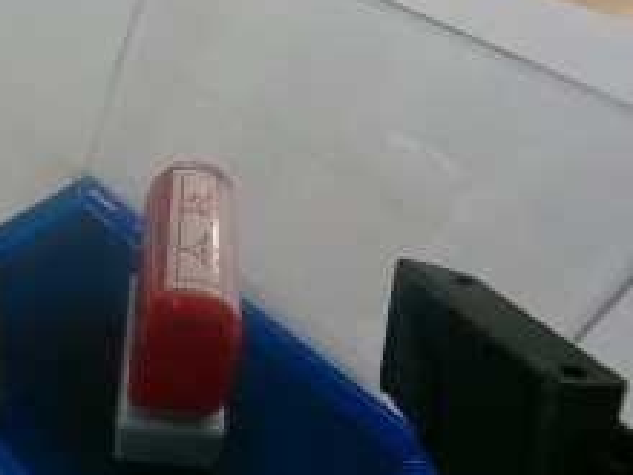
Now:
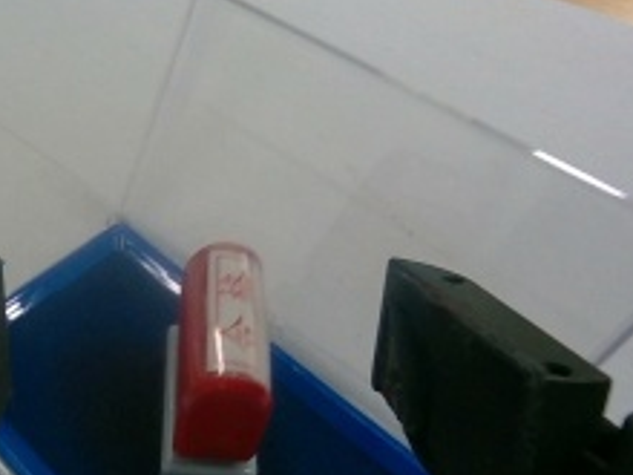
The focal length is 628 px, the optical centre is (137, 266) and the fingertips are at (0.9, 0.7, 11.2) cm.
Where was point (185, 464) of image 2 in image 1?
[143, 421]
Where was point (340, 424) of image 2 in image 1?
[318, 383]
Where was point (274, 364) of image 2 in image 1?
[246, 315]
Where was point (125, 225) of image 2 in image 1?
[90, 180]
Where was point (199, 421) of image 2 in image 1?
[158, 357]
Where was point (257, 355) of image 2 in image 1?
[224, 276]
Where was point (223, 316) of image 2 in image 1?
[187, 234]
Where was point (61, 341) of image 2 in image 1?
[14, 295]
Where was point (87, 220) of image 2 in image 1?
[50, 177]
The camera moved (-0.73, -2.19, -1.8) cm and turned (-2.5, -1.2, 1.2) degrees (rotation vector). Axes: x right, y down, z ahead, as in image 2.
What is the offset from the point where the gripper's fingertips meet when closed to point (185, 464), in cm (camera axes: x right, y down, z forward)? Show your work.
In image 1: (143, 421)
Lens distortion: small
Without the rotation = (143, 421) rotated by (2.5, 1.2, -1.2) degrees = (159, 392)
Parallax in y = 392 - 464 = -72 px
Pixels from centre = 392 - 266 = 126 px
Depth = (focal length · move down - pixels from centre · move ahead) / parallax = (628 · (-2.19) - 126 · (-1.8)) / (-72) = (-1375.32 - (-226.8)) / (-72) = -1148.52 / (-72) = 16.0 cm
Right of the camera = (x - centre x) · depth / focal length = (185 - 137) · 16.0 / 628 = 1.2 cm
Down from the camera = (y - centre y) · depth / focal length = (464 - 266) · 16.0 / 628 = 5.0 cm
Offset = (right, down, depth) - fingertips = (1.2, 5.0, 16.0) - (0.9, 0.7, 11.2) = (0.3, 4.3, 4.8) cm
Between the fingers? no
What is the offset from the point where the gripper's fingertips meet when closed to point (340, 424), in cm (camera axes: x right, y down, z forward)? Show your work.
In image 1: (318, 383)
Lens distortion: small
Without the rotation = (318, 383) rotated by (2.5, 1.2, -1.2) degrees = (333, 352)
Parallax in y = 352 - 424 = -72 px
Pixels from centre = 352 - 266 = 86 px
Depth = (focal length · move down - pixels from centre · move ahead) / parallax = (628 · (-2.19) - 86 · (-1.8)) / (-72) = (-1375.32 - (-154.8)) / (-72) = -1220.52 / (-72) = 17.0 cm
Right of the camera = (x - centre x) · depth / focal length = (340 - 137) · 17.0 / 628 = 5.5 cm
Down from the camera = (y - centre y) · depth / focal length = (424 - 266) · 17.0 / 628 = 4.3 cm
Offset = (right, down, depth) - fingertips = (5.5, 4.3, 17.0) - (0.9, 0.7, 11.2) = (4.6, 3.6, 5.8) cm
Between the fingers? no
